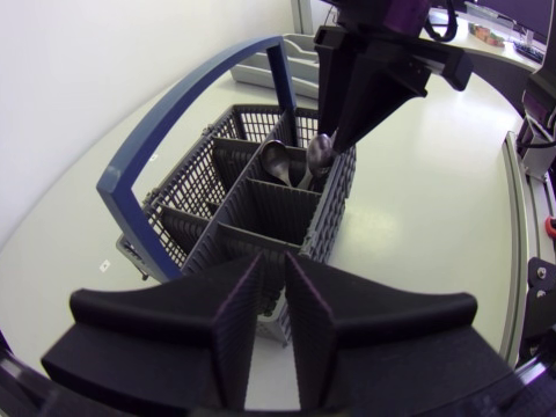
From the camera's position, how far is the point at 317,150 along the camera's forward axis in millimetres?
216

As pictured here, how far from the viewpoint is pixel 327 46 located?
7.22 inches

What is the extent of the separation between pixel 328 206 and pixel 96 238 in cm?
37.0

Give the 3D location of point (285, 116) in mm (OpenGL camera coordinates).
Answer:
(9, 102, -278)

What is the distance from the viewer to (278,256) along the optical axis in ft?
0.677

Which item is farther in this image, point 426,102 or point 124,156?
point 426,102

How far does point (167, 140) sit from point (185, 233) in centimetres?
34.2

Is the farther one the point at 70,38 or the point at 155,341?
the point at 70,38

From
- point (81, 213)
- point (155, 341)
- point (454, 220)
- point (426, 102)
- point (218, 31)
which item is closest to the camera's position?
point (155, 341)

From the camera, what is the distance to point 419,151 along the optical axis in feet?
1.234

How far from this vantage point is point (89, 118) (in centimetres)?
53.0

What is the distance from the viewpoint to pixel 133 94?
2.035 feet

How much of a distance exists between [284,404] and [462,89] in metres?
0.286

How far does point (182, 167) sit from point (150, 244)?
0.459 feet

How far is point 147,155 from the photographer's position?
0.387ft

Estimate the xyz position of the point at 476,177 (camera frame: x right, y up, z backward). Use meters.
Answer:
(0.312, 0.041, -0.324)

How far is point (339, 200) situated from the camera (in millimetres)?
255

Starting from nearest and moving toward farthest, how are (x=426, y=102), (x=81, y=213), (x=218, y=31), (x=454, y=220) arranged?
(x=454, y=220)
(x=81, y=213)
(x=426, y=102)
(x=218, y=31)

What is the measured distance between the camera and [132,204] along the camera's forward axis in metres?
0.117

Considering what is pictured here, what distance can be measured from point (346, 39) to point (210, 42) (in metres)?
0.812

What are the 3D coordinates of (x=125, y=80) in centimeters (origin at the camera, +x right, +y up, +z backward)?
(-42.6, 35.0, -57.8)

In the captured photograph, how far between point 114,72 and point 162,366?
763mm

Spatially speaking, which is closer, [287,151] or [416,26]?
[416,26]
